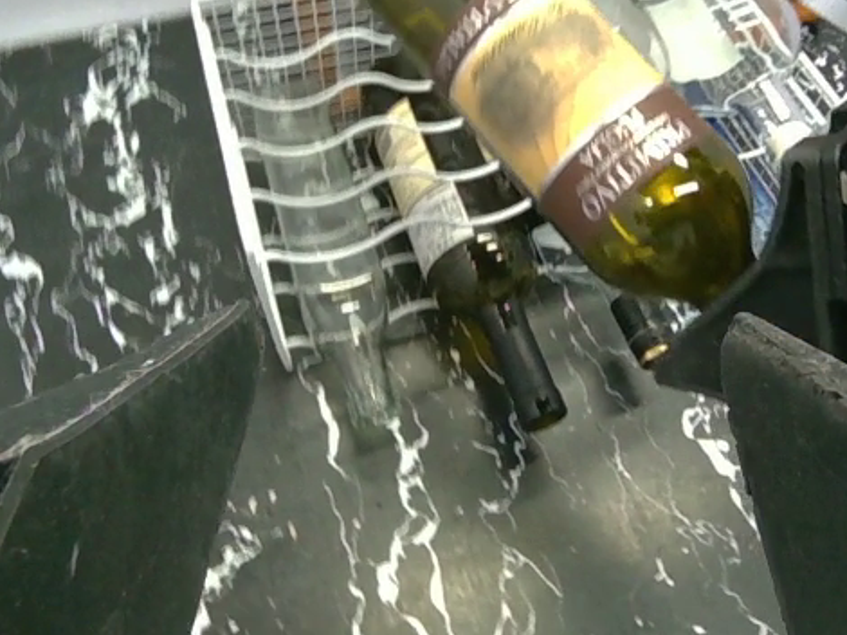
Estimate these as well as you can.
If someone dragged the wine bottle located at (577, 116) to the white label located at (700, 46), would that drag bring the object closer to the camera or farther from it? Farther.
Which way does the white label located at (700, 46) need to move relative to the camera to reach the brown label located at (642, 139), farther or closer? Closer.
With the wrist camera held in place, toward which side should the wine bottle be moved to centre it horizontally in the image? Left.
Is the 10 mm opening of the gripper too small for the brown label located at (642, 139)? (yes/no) Yes.
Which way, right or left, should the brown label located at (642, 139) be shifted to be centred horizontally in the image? Left.
